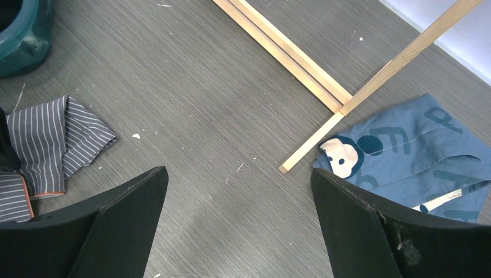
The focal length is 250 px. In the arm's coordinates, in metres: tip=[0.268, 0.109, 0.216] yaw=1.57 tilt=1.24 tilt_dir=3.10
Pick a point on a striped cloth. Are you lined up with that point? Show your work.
Striped cloth: at (60, 136)
Where the gripper would land if lowered vertically: (220, 209)
Gap right in the picture ~ -0.212 m
Gap up in the picture ~ 0.087 m
Picture right, in the arm's axes = (cos(yaw), sin(yaw)) = (cos(1.57), sin(1.57)) = (0.001, 1.000)
Picture up, in the arm's axes = (-sin(yaw), cos(yaw)) = (-1.000, 0.001)
Move = gap right * picture right + gap up * picture up = -0.212 * (0.001, 1.000) + 0.087 * (-1.000, 0.001) = (-0.087, -0.212) m
New position = tip + move = (0.268, 0.109) + (-0.087, -0.212) = (0.181, -0.103) m
Length of the move = sqrt((-0.087)**2 + (-0.212)**2) = 0.229 m
Lined up (within 0.02 m)? 0.229 >= 0.02, so no
